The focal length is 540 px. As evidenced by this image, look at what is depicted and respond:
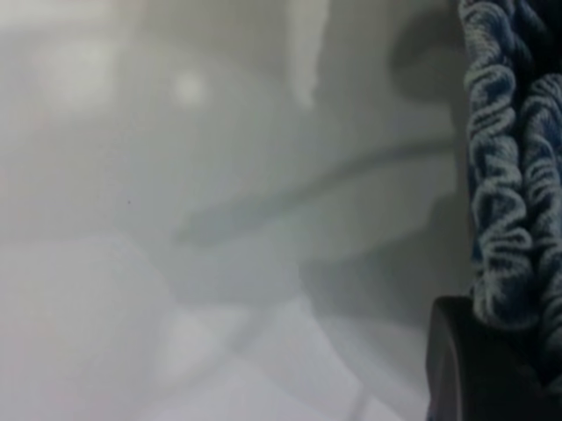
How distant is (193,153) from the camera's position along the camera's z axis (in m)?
0.150

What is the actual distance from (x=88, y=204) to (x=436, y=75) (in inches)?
4.15

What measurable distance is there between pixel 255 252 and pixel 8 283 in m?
0.068

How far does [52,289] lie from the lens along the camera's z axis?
0.151 metres

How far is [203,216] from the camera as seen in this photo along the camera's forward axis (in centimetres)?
15.5

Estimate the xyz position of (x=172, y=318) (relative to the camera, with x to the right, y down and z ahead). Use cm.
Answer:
(-3.4, 3.1, 16.1)

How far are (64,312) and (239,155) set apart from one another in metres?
0.067

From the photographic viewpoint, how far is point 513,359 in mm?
102

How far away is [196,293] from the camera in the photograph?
160 millimetres

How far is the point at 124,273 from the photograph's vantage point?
0.154 meters

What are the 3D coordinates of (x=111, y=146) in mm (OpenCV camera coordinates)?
(-47, -19, 145)

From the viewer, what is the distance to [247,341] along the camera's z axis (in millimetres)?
168

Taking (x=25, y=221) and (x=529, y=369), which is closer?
(x=529, y=369)

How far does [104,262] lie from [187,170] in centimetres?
3.5

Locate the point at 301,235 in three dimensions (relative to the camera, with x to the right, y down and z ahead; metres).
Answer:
(0.004, 0.006, 0.163)

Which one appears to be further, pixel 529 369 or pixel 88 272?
pixel 88 272

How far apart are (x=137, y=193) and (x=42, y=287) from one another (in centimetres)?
3.7

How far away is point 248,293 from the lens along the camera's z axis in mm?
164

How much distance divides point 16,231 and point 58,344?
35 mm

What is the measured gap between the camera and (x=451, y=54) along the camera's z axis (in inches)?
6.20

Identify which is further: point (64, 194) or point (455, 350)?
point (64, 194)
